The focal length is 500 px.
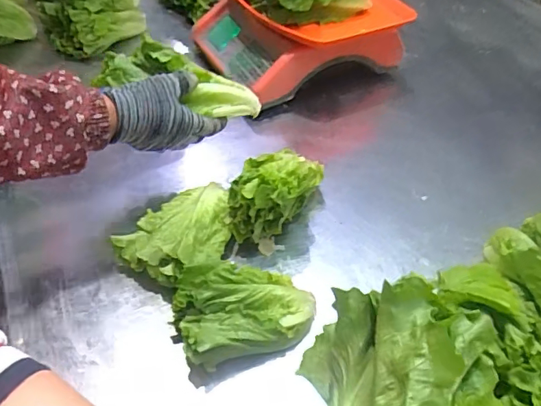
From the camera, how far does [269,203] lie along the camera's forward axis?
56.0 cm

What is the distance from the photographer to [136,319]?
534 millimetres

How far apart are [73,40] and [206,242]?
0.499 meters

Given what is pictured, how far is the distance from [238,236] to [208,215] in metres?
0.045

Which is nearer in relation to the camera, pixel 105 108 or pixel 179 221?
pixel 105 108

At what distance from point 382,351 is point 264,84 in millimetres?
544

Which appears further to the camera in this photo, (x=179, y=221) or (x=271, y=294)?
(x=179, y=221)

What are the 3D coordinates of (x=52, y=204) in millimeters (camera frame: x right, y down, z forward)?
(-305, 1, 700)

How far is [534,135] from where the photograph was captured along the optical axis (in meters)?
0.804

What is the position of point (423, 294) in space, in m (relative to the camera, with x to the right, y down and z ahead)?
(0.088, 0.053, 0.289)

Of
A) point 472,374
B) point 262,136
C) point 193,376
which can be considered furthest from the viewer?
point 262,136

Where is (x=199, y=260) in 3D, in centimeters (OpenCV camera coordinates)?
(-7.9, 6.3, 55.3)

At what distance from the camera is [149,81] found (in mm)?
547

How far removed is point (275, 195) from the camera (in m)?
0.557

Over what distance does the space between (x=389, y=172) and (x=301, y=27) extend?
0.252m

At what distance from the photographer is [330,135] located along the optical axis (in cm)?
77.7

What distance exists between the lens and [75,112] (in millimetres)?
472

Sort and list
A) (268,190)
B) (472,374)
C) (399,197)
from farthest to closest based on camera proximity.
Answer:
(399,197) > (268,190) > (472,374)

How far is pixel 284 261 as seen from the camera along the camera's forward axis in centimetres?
59.8

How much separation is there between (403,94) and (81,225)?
555mm

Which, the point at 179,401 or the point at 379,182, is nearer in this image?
the point at 179,401

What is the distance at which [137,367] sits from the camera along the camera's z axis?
1.661 ft

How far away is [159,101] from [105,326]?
0.806 ft
